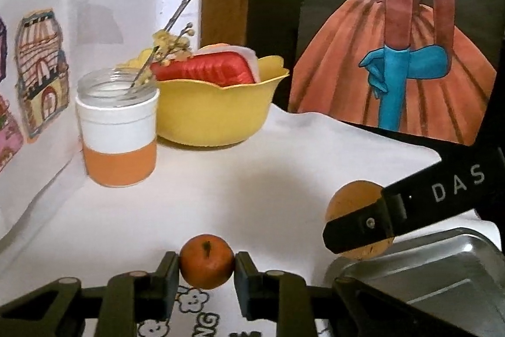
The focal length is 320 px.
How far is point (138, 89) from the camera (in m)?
0.292
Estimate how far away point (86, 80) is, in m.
0.291
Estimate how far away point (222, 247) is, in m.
0.159
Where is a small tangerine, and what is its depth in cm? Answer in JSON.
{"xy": [206, 261], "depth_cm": 15.3}
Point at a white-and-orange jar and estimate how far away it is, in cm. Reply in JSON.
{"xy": [118, 137], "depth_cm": 28.9}
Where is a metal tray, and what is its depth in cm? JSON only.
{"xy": [464, 272], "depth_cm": 21.5}
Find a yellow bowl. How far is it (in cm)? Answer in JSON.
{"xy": [215, 110], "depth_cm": 33.9}
